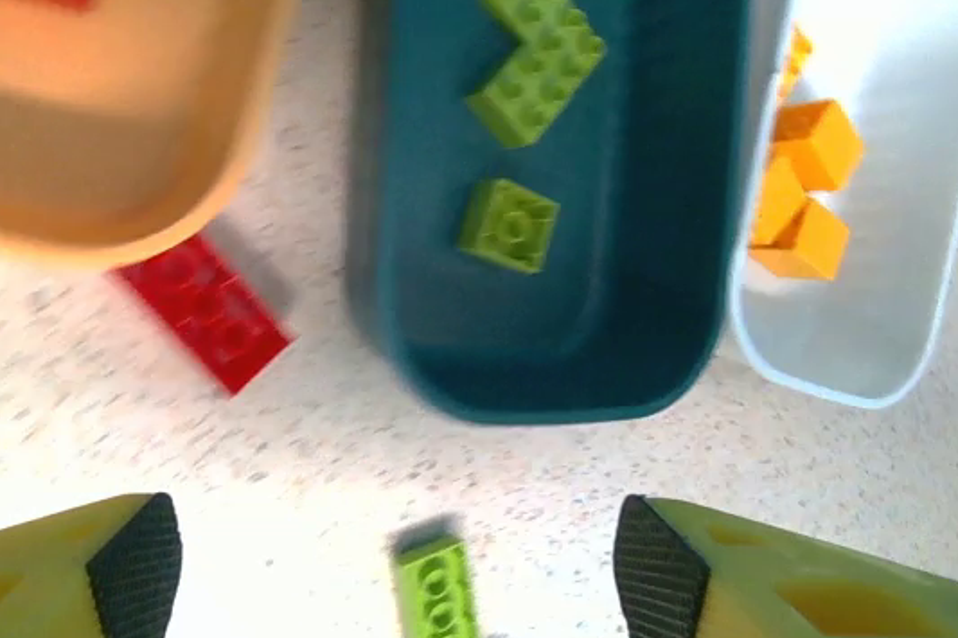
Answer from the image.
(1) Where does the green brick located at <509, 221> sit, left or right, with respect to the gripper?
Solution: right
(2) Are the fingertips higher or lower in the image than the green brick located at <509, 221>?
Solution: lower
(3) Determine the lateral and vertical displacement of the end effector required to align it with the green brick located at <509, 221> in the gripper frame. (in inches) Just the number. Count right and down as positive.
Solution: 1.8, 1.7
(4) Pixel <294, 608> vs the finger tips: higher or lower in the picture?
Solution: lower
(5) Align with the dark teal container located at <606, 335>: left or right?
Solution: right
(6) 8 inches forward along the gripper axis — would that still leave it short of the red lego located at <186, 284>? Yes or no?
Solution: no
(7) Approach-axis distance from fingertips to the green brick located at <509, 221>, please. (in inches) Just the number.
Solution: 8.3
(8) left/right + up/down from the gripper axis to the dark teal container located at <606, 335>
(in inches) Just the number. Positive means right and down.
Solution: 3.8, 3.9
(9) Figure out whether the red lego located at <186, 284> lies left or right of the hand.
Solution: left
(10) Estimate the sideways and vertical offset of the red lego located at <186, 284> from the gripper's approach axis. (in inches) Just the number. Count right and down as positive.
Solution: -2.9, 1.6
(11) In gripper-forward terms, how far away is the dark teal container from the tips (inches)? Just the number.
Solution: 8.3
